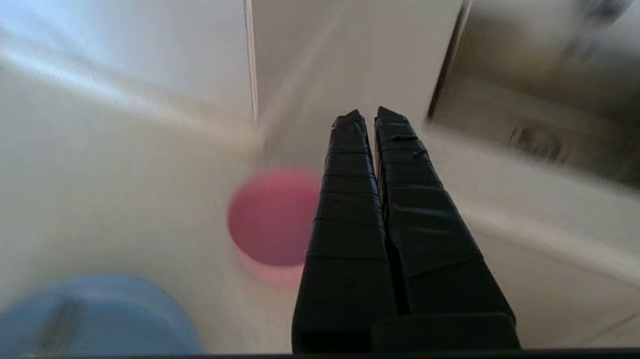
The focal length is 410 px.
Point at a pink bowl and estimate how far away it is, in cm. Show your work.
Location: (273, 205)
Edges: (257, 276), (281, 170)
Apparent size = √((281 - 257)² + (276 - 170)²) = 109 px
True size ≈ 11.3 cm
Distance from the camera = focal length · true size / apparent size = 410 · 11.3 / 109 = 42.5 cm
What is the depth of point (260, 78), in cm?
47.5
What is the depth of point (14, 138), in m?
0.54
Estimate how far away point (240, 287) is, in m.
0.41
